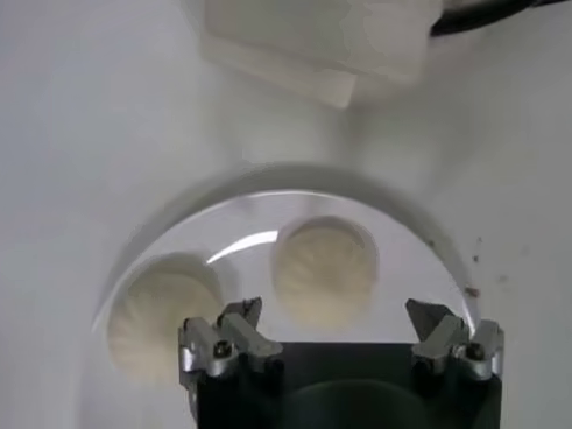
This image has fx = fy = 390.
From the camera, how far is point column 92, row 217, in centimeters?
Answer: It's roughly 32.0 cm from the lens.
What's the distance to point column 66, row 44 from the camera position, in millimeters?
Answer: 325 mm.
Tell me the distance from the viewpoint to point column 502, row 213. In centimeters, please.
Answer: Maybe 33.1 cm.
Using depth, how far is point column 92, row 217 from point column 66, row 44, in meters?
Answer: Close to 0.140 m.
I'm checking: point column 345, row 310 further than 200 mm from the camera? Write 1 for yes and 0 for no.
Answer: 1
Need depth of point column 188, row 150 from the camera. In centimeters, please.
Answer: Around 32.5 cm.
